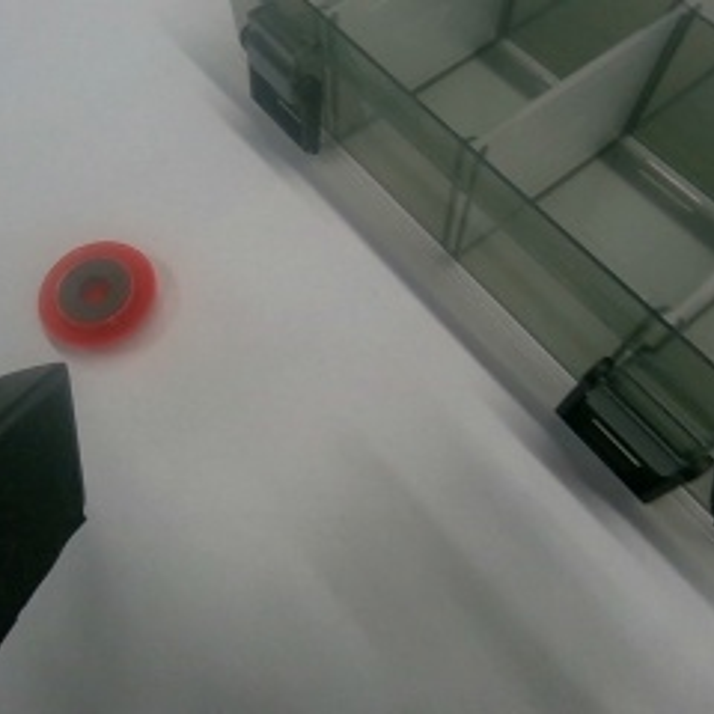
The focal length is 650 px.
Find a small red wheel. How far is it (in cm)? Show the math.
Position in the image: (99, 290)
Edges: (40, 294), (153, 294)
Apparent size = 153 - 40 = 113 px
Physical size ~ 2.8 cm
Distance = focal length * physical size / apparent size = 650 * 2.8 / 113 = 16.1 cm
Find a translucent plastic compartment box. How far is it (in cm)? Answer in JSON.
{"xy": [676, 165], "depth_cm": 16.7}
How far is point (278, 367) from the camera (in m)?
0.156
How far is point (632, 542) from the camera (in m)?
0.136
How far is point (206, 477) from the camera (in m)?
0.146
